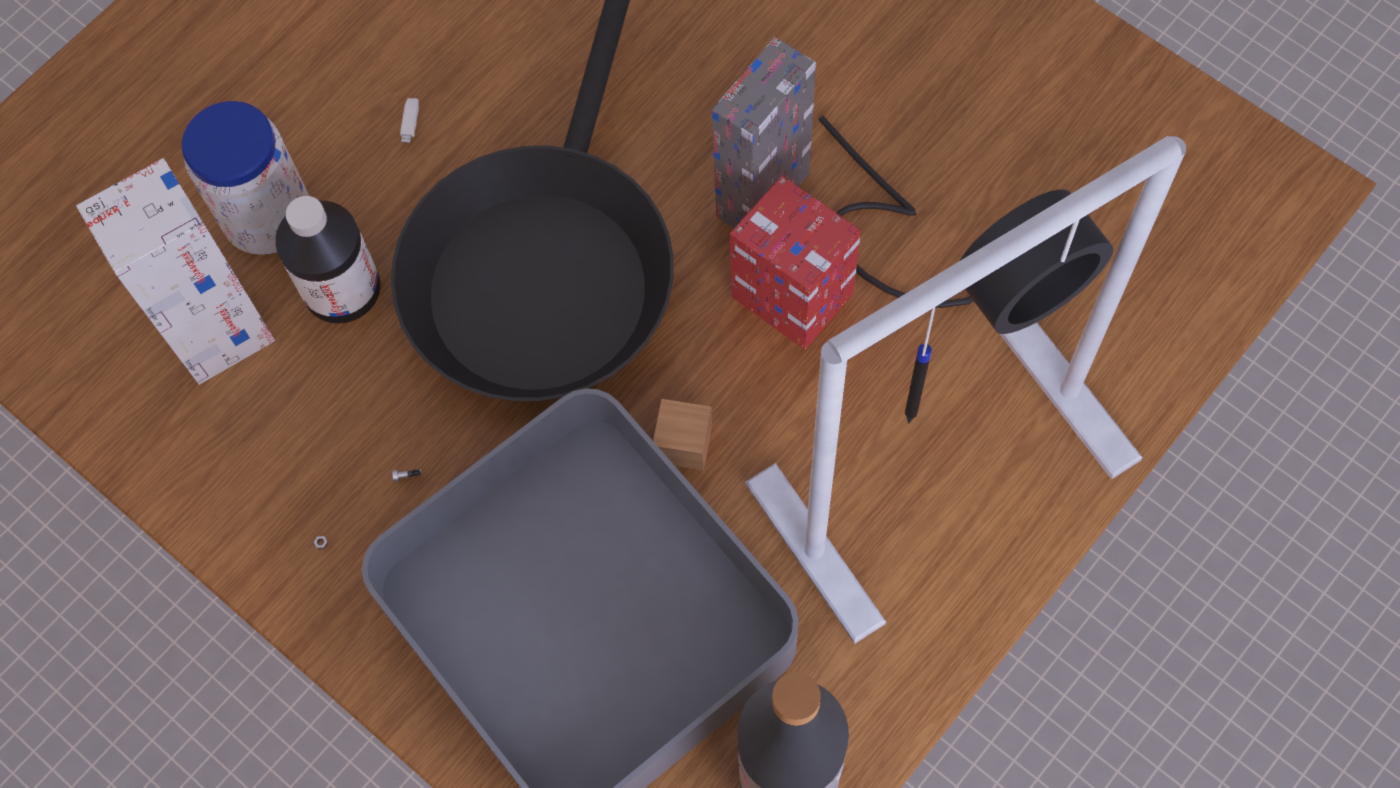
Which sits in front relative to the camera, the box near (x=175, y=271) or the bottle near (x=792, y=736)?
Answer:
The bottle.
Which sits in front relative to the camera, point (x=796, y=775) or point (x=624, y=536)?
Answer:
Point (x=796, y=775).
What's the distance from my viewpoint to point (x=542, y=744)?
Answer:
About 1.42m.
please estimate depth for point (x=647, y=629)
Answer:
About 1.45m.
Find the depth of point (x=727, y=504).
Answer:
About 1.49m.
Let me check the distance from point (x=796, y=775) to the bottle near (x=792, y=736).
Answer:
About 0.05m.
